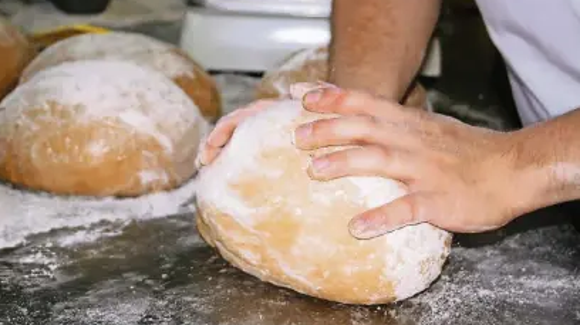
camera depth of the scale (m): 1.71
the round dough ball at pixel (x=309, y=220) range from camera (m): 1.15
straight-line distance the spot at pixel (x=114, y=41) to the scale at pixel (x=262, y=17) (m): 0.22
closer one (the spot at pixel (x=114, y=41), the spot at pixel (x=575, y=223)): spot at pixel (x=575, y=223)
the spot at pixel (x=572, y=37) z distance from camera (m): 1.29
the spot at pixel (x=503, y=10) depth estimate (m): 1.36
